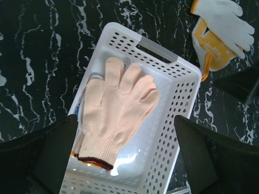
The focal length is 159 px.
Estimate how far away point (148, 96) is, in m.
0.338
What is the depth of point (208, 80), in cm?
42.7
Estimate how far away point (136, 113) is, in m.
0.319
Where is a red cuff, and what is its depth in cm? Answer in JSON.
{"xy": [102, 163], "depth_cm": 29.3}
